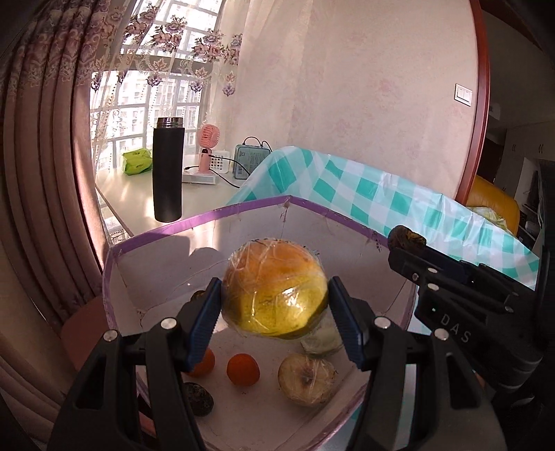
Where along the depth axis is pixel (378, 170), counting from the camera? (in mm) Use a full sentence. The range from the camera to pixel (378, 170) is 587 millimeters.
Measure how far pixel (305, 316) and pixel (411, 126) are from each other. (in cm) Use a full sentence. The vector from pixel (305, 316) to pixel (411, 126) has a length of 102.8 centimeters.
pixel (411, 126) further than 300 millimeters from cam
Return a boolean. True
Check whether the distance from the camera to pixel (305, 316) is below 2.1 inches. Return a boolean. False
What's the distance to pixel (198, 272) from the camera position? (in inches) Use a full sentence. The z-distance from the camera to pixel (198, 272) is 12.0 inches.
